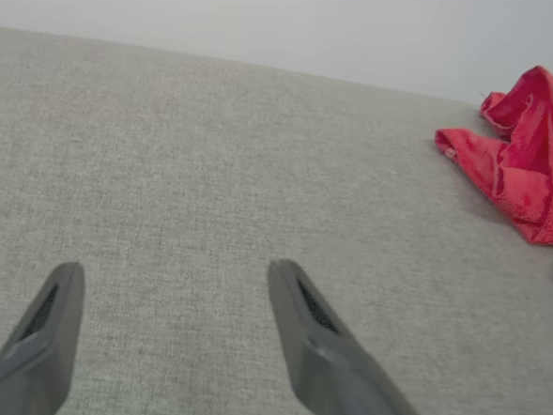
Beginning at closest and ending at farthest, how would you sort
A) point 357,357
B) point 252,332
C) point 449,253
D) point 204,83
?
point 357,357 → point 252,332 → point 449,253 → point 204,83

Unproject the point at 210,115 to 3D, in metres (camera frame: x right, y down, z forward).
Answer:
(-0.041, -0.057, 0.288)

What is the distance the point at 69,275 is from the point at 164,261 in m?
0.097

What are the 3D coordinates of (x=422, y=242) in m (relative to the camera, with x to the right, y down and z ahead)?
(0.067, 0.017, 0.238)

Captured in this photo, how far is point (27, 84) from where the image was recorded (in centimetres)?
27.1

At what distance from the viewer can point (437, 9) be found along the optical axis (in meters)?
0.547

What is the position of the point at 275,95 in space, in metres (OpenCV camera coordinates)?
(-0.002, -0.080, 0.338)

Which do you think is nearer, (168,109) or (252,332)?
(252,332)

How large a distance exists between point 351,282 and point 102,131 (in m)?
0.152

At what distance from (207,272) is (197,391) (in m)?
0.050

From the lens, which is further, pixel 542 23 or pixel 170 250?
pixel 542 23

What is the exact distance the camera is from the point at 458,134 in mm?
313

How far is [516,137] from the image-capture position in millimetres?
313

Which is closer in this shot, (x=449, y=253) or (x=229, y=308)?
(x=229, y=308)

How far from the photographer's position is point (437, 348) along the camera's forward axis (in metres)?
0.193

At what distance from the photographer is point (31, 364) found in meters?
0.067

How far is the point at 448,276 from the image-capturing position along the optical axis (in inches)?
8.86

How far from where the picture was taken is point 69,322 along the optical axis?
0.081 meters

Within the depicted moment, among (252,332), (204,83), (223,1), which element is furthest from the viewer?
(223,1)

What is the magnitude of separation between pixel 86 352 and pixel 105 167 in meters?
0.103

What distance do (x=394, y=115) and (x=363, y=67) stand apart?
0.794ft

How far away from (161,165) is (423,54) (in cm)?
44.1

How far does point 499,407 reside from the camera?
7.20 inches
